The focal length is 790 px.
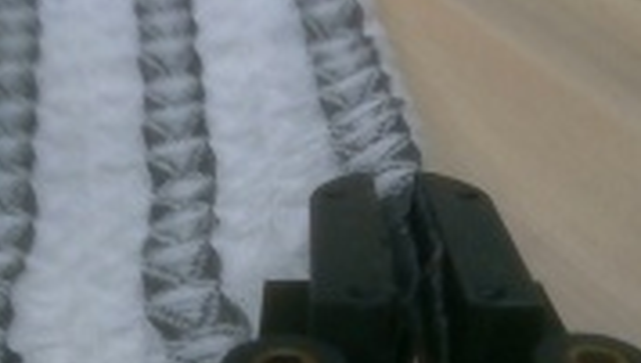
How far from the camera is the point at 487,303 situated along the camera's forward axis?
0.07 metres

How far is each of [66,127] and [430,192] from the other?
0.10 meters

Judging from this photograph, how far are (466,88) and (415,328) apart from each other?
3.66 inches

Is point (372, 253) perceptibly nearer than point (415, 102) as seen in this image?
Yes

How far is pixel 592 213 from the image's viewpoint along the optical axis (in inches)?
5.92

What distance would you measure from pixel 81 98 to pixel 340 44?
5.7 cm

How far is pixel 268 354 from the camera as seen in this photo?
0.07 metres

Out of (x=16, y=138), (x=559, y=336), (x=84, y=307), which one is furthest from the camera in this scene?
(x=16, y=138)

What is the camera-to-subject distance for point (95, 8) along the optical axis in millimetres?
181

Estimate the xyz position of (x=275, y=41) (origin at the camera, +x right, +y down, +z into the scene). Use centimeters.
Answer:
(-1.0, -3.1, 17.1)

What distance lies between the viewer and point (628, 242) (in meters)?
0.15

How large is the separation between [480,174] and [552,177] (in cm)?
1.4

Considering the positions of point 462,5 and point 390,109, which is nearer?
point 390,109

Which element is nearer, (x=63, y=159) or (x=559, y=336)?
(x=559, y=336)

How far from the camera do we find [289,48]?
6.69 inches

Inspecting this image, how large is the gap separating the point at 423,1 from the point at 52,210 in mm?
96

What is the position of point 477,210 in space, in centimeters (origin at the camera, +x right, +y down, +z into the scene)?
(1.8, 0.3, 9.2)

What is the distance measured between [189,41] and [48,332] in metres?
0.07

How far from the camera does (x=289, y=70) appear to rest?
0.17 metres

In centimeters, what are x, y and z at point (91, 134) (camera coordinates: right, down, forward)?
(-4.7, -1.0, 16.1)

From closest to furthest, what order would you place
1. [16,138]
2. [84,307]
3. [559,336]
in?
1. [559,336]
2. [84,307]
3. [16,138]

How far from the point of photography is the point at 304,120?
6.25 inches

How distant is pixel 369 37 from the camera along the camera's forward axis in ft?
0.55
